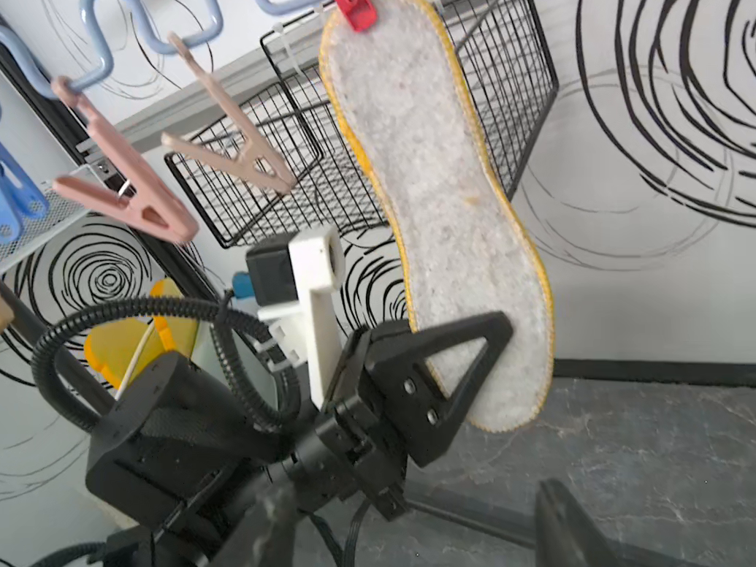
- pointing at the orange-edged grey felt insole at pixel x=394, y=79: required horizontal and vertical move
- 1.2 cm left and 4.0 cm up
- By how much should the gripper move forward to bring its tips level with the orange-edged grey felt insole?
- roughly 16.5 cm
